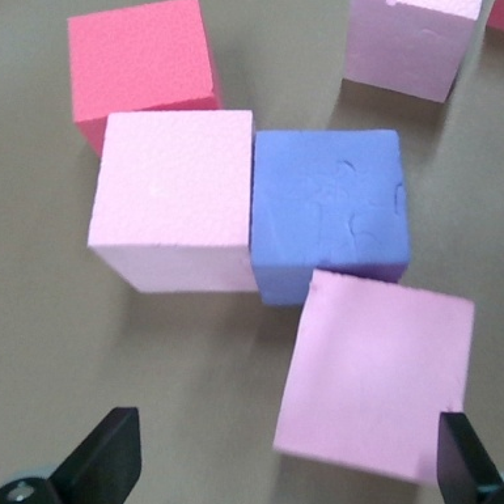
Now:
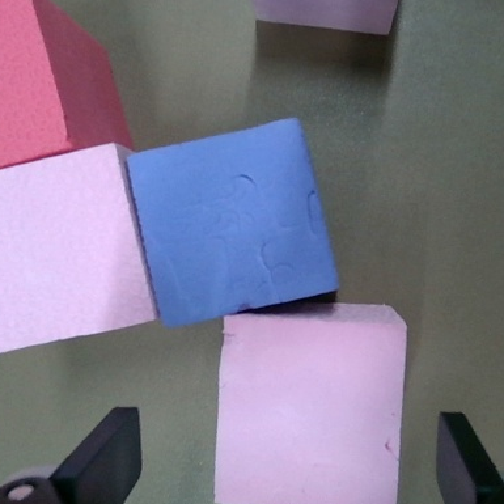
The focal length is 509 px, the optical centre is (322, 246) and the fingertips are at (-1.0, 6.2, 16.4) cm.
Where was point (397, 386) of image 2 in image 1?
[463, 354]
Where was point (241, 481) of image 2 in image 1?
[303, 426]
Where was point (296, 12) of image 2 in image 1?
[377, 72]
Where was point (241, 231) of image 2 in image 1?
[336, 201]
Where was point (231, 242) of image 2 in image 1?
[326, 208]
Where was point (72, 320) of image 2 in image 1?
[177, 230]
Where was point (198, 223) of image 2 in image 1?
[302, 189]
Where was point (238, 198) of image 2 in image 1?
[339, 177]
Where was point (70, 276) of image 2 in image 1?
[185, 197]
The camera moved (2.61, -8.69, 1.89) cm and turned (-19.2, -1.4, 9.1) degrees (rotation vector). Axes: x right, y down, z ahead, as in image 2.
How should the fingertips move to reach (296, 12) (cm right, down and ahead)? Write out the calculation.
Same point in image 1: (377, 72)
Lens distortion: small
Corrected for the turn = (377, 72) rotated by (19.2, 1.4, -9.1) degrees = (353, -163)
Disparity in y = -163 − 12 = -175 px
Pixels from centre = -163 − 246 = -409 px
Depth = (focal length × move down − pixels from centre × move ahead) ÷ disparity = (509 × (-8.69) − (-409) × 1.89) ÷ (-175) = (-4423.21 − (-773.01)) ÷ (-175) = -3650.2 ÷ (-175) = 20.9 cm
Right of the camera = (x − centre x) × depth ÷ focal length = (296 − 322) × 20.9 ÷ 509 = -1.1 cm
Down from the camera = (y − centre y) × depth ÷ focal length = (12 − 246) × 20.9 ÷ 509 = -9.6 cm
Offset = (right, down, depth) − fingertips = (-1.1, -9.6, 20.9) − (-1.0, 6.2, 16.4) = (-0.1, -15.8, 4.5) cm
Would closing now pinch that exact spot? no
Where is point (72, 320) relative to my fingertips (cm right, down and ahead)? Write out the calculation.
Same point in image 1: (177, 230)
Lens distortion: small
Corrected for the turn = (177, 230) rotated by (19.2, 1.4, -9.1) degrees = (167, 77)
Disparity in y = 77 − 320 = -243 px
Pixels from centre = 77 − 246 = -169 px
Depth = (focal length × move down − pixels from centre × move ahead) ÷ disparity = (509 × (-8.69) − (-169) × 1.89) ÷ (-243) = (-4423.21 − (-319.41)) ÷ (-243) = -4103.8 ÷ (-243) = 16.9 cm
Right of the camera = (x − centre x) × depth ÷ focal length = (72 − 322) × 16.9 ÷ 509 = -8.3 cm
Down from the camera = (y − centre y) × depth ÷ focal length = (320 − 246) × 16.9 ÷ 509 = 2.5 cm
Offset = (right, down, depth) − fingertips = (-8.3, 2.5, 16.9) − (-1.0, 6.2, 16.4) = (-7.3, -3.7, 0.5) cm
Would closing now pinch that exact spot? no
